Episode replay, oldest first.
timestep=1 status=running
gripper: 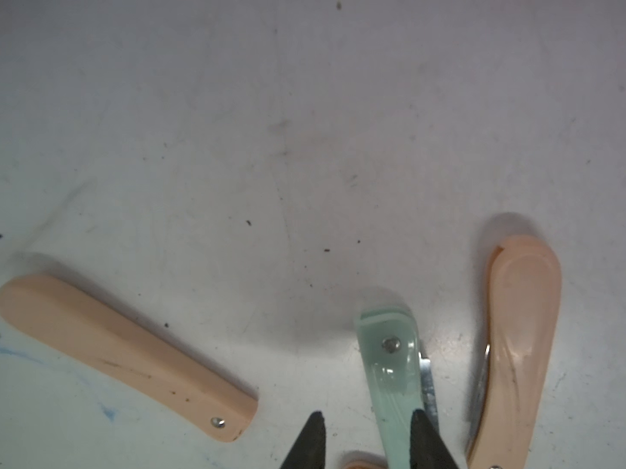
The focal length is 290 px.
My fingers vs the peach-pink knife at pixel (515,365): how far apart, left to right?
right by 2.2 inches
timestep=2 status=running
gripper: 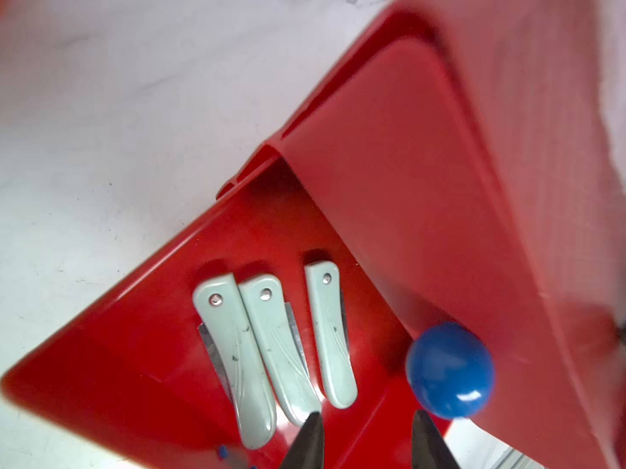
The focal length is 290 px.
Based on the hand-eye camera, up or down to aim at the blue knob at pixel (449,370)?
up
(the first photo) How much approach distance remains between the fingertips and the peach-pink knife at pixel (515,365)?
0.5 inches
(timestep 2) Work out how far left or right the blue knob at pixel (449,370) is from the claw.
right by 1.2 inches
